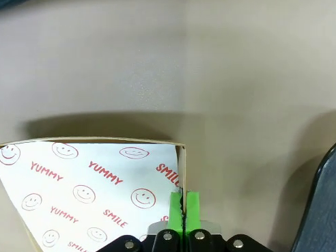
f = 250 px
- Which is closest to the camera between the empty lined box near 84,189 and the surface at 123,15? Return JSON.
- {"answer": "surface at 123,15"}
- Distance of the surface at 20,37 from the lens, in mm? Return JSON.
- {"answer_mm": 144}
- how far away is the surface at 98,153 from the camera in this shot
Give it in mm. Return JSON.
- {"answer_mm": 147}
